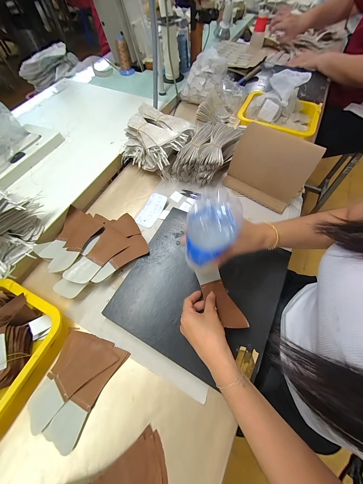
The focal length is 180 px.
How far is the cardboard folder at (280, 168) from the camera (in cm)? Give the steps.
Edges: (235, 148), (305, 183)
True span ~ 20.6 cm
Apparent span = sqrt((305 - 235)**2 + (183 - 148)**2) = 78 px
Distance = focal length * true span / apparent span = 180 * 20.6 / 78 = 47.5 cm
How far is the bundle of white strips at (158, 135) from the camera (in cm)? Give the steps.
Edges: (128, 120), (185, 144)
True span ~ 18.9 cm
Apparent span = sqrt((185 - 128)**2 + (144 - 120)**2) = 62 px
Distance = focal length * true span / apparent span = 180 * 18.9 / 62 = 54.9 cm
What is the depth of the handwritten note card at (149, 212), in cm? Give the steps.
Edges: (162, 195), (141, 226)
True span ~ 10.3 cm
Apparent span = sqrt((162 - 141)**2 + (226 - 195)**2) = 37 px
Distance = focal length * true span / apparent span = 180 * 10.3 / 37 = 50.1 cm
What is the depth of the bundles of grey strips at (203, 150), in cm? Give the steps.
Edges: (231, 126), (180, 181)
True span ~ 22.3 cm
Apparent span = sqrt((231 - 180)**2 + (181 - 126)**2) = 75 px
Distance = focal length * true span / apparent span = 180 * 22.3 / 75 = 53.5 cm
